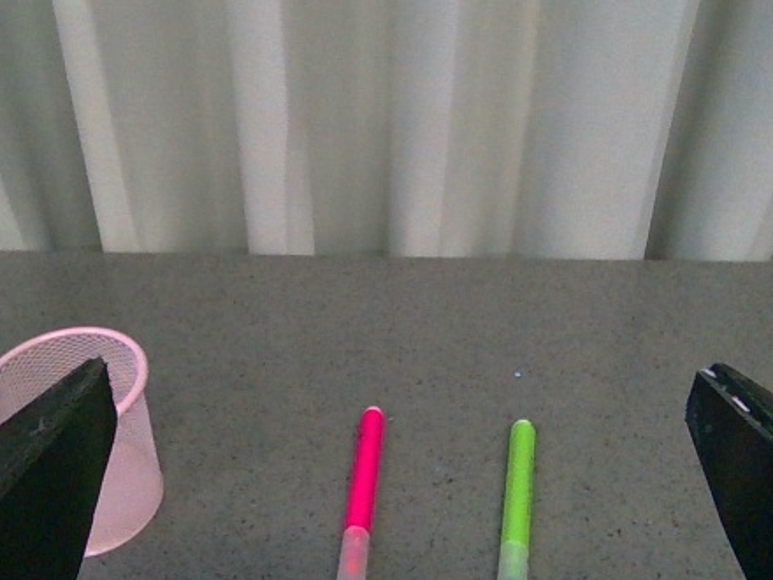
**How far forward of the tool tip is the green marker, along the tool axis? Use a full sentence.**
The fingertips would come level with the green marker after a forward move of 23.5 centimeters.

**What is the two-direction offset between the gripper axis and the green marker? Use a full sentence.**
For the TCP to aim directly at the green marker, the required in-plane correction is 11.0 centimeters to the right and 27.0 centimeters down.

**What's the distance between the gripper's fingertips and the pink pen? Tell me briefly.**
Distance from the fingertips to the pink pen: 35.2 centimeters.

